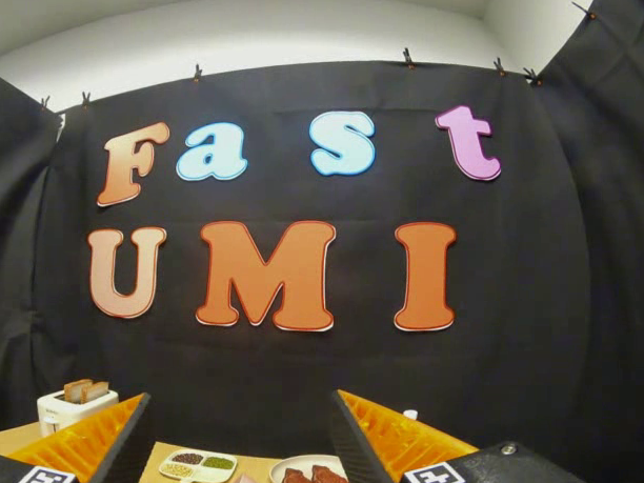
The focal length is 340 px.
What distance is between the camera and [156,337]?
0.768m

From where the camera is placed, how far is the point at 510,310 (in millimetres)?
759

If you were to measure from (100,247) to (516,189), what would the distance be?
121.2 cm

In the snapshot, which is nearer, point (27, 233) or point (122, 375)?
point (122, 375)

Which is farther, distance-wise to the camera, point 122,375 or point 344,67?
point 344,67

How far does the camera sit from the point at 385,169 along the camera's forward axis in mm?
881

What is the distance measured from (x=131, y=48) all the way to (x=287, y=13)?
2.921 ft

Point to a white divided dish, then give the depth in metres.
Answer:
(197, 466), 0.521 metres

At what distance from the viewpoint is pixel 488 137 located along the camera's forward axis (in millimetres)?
909

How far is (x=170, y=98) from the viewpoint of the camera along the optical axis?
3.385 feet

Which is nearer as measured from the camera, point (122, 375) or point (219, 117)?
point (122, 375)

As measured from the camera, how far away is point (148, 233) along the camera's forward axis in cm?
85.7

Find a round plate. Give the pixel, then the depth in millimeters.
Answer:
[310,477], 533 millimeters

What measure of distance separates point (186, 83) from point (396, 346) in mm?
1170

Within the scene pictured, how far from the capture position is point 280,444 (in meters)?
0.676

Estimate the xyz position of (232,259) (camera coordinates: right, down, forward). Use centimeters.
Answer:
(-21.8, 5.0, 81.9)

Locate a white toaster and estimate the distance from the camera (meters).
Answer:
[69,413], 0.420 meters

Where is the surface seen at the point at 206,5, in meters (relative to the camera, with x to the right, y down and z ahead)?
(-0.571, -1.670, 1.536)

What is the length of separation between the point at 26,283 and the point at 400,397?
1.157 meters

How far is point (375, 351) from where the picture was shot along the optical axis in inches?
29.26
